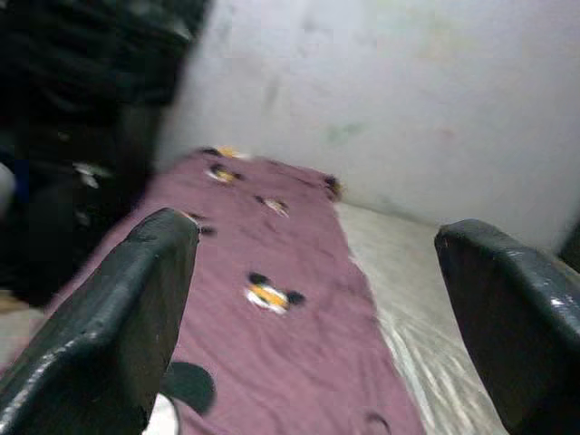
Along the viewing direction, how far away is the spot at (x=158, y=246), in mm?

73 millimetres

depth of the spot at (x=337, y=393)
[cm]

55.9 centimetres

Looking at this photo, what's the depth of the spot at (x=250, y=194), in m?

1.192 metres

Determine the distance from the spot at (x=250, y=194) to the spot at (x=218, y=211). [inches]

7.3 inches

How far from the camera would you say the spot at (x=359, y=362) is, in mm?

636 millimetres

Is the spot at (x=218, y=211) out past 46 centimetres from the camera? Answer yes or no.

Yes

